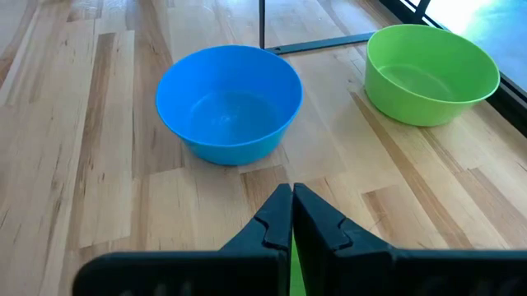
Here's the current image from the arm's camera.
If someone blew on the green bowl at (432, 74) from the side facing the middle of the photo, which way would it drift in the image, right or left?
right
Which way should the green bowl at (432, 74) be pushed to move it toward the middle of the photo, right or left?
left
